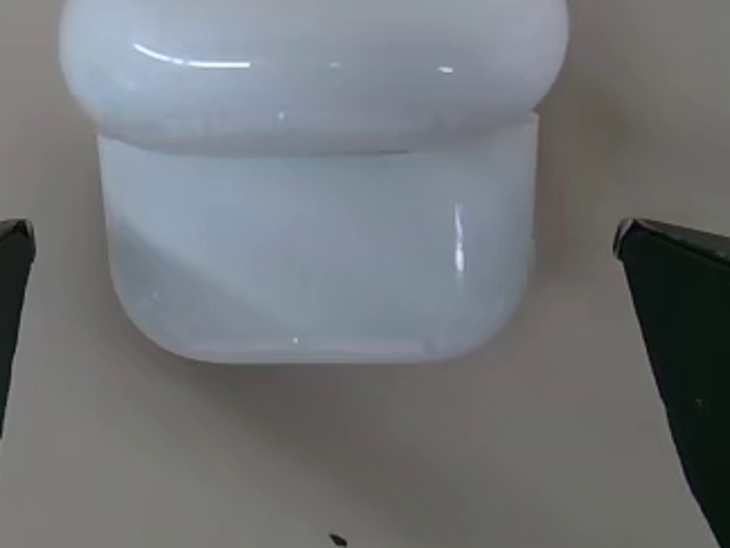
closest to cam between the surface at (226, 28) and the surface at (379, 343)? The surface at (226, 28)
How far off is the surface at (379, 343) from the white case near (309, 145)? Approximately 1.0 inches
Quick check: how far is the surface at (226, 28) from the surface at (686, 102)? Approximately 2.3 inches
For my depth test, please say which of the surface at (291, 528) and the white case near (309, 145) is the farther object. The surface at (291, 528)
Which sits further from the lens, the surface at (429, 100) or the surface at (686, 102)? The surface at (686, 102)
In this picture, how far from the camera is the surface at (485, 328)? Approximately 4.0 inches
Where along the depth axis is the surface at (496, 330), counting from the camera? Approximately 4.1 inches
Estimate the distance that separates the surface at (291, 528) and the surface at (429, 100). Approximately 2.6 inches
